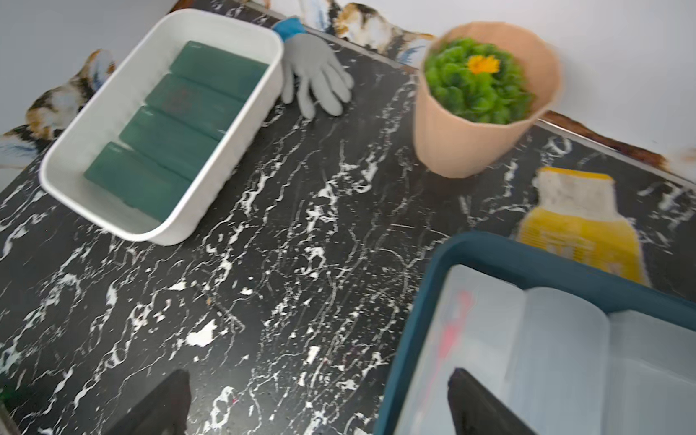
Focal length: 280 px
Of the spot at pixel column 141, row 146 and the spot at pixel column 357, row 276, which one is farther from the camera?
I think the spot at pixel column 141, row 146.
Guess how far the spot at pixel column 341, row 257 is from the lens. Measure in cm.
It's about 37.1cm away.
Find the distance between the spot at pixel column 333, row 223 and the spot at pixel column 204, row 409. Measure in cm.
They're about 26.2cm apart.
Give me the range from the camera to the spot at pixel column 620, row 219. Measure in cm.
Roughly 36.0cm.
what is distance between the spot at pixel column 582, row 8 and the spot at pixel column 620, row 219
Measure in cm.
It comes to 22.8cm.
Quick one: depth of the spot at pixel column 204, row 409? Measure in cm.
About 31.1cm.
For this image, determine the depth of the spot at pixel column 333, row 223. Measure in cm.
Estimated at 38.9cm.
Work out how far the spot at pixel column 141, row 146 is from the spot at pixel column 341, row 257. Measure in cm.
Around 36.0cm.
